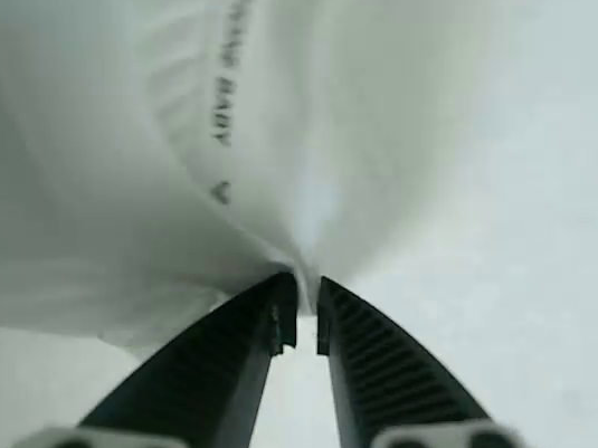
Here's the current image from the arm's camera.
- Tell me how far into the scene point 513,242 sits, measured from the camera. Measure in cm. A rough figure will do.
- 12 centimetres
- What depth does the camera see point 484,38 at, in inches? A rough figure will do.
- 4 inches
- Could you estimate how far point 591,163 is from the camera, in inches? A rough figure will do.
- 5 inches
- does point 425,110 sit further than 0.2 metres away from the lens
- No
